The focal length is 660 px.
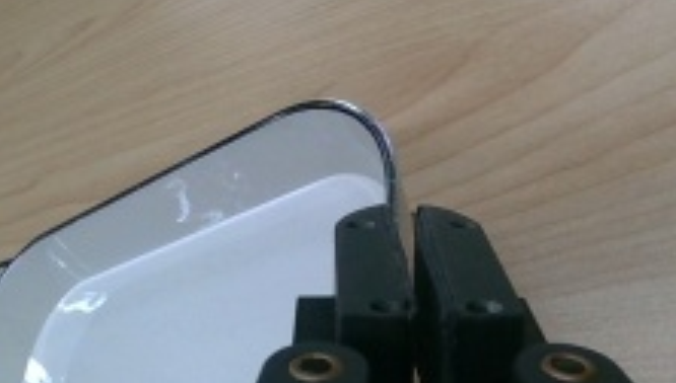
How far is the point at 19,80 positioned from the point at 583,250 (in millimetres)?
286

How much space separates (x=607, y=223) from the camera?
0.486 feet

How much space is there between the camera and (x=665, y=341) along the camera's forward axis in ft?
0.425

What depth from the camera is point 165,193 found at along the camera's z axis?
202mm

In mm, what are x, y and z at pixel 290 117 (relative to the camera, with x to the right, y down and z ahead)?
(-13, -21, 185)

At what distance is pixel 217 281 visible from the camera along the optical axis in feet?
0.617

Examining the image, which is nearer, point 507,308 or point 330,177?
point 507,308

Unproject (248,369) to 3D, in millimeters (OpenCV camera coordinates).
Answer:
(-23, 45, 166)

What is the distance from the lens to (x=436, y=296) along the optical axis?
79 mm

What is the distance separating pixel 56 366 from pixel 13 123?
0.489 ft

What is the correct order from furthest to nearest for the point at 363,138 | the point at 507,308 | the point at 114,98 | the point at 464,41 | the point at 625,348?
the point at 114,98
the point at 464,41
the point at 363,138
the point at 625,348
the point at 507,308

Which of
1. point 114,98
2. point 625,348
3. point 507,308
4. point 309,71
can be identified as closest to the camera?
point 507,308

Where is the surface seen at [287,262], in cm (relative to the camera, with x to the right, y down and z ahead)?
(-1.3, 1.9, 17.8)

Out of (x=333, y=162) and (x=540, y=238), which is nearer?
(x=540, y=238)

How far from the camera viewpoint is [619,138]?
157 mm

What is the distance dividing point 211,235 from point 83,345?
0.176 ft

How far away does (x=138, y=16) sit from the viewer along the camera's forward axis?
11.92 inches

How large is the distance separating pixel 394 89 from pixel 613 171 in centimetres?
7.2

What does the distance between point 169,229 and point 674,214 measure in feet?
0.462

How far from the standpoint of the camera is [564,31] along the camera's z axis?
0.598ft

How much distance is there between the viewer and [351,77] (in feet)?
0.702

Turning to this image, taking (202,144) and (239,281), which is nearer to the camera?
(239,281)
